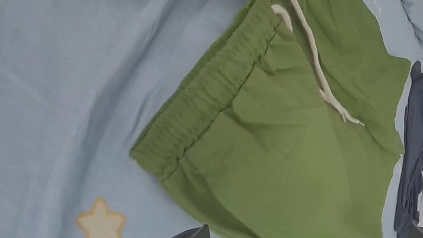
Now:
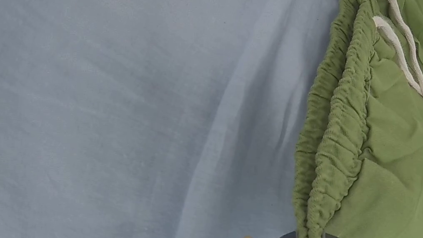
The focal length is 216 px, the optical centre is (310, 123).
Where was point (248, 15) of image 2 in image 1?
[119, 37]
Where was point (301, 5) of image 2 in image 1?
[173, 23]
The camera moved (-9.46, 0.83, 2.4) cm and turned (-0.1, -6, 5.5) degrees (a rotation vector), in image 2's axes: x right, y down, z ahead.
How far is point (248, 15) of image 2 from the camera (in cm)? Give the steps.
Same point in image 1: (119, 37)
Lens distortion: too large to triangulate
Depth by eye: about 10.4 cm
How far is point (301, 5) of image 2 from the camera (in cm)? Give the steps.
Same point in image 1: (173, 23)
Lens distortion: too large to triangulate
Depth by eye: about 13.2 cm
